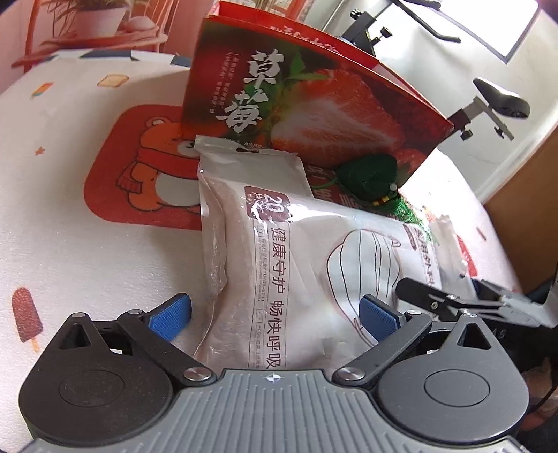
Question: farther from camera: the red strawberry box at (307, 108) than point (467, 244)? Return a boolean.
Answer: False

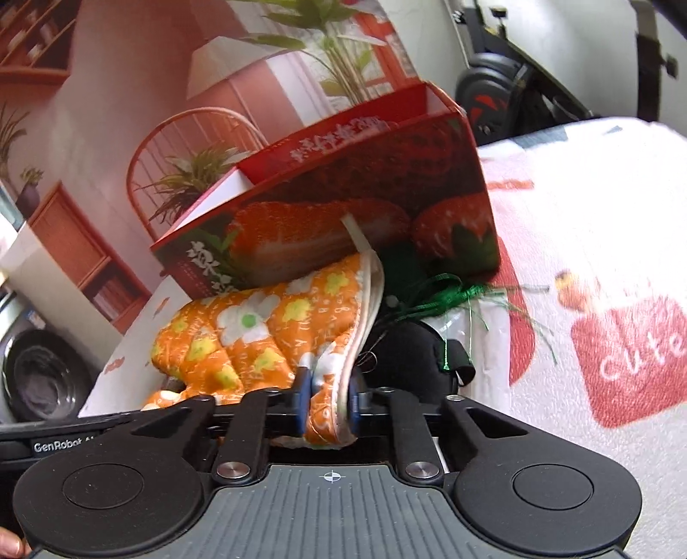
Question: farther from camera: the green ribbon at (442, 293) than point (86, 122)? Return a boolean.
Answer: False

